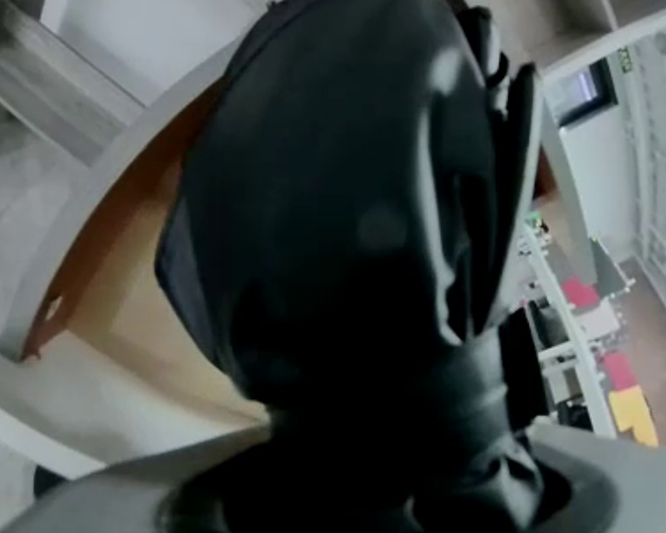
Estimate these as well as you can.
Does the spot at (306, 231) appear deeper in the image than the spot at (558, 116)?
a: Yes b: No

b

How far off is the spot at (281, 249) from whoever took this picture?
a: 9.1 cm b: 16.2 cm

a

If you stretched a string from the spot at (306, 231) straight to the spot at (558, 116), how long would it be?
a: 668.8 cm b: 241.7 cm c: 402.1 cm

c

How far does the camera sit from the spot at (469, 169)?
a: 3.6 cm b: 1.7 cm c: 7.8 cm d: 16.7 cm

c

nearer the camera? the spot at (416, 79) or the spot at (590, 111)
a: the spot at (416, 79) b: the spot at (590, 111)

a

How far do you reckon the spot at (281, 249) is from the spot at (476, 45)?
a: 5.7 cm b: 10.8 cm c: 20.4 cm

b

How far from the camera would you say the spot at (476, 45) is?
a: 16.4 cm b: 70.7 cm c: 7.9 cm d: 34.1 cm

c

